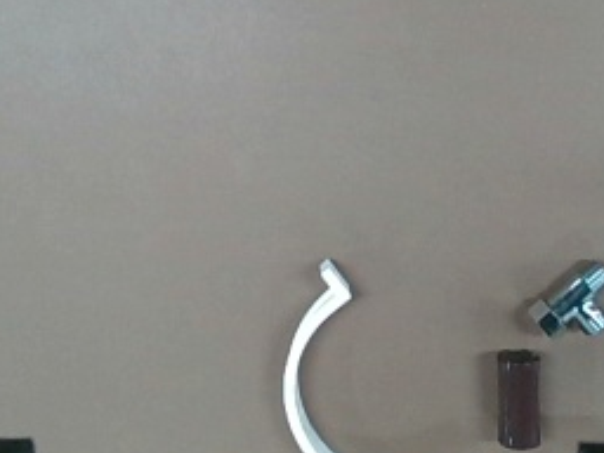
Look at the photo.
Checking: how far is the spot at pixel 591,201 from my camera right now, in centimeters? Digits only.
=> 61.2
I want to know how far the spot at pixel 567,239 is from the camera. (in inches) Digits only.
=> 24.3
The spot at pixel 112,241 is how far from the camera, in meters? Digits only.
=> 0.649
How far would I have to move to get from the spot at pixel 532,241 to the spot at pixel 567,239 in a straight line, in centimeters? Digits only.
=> 2.4
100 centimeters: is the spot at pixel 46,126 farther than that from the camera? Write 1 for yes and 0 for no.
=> 0
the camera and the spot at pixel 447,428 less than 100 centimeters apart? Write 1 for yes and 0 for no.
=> 1
